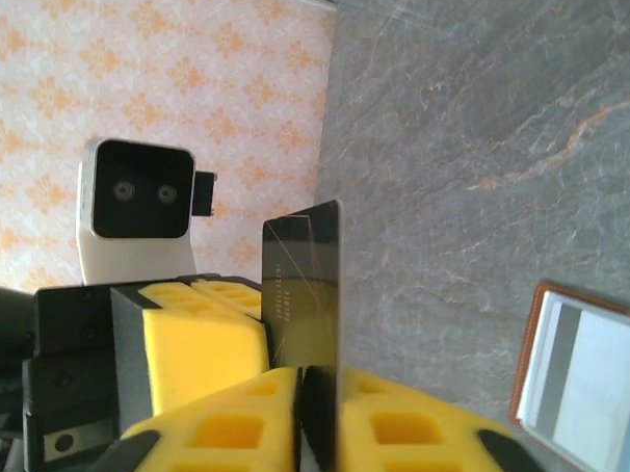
1. Does the card holder at pixel (523,366) or the dark card at pixel (305,288) sit farther from the camera?
(A) the dark card
(B) the card holder
B
2. Checking: how far is the point at (503,66) from my camera right now?
(A) 104cm
(B) 58cm
(C) 32cm
C
3. Tell me whether the point at (174,58) is closer to the camera than the point at (531,138).
(A) No
(B) Yes
A
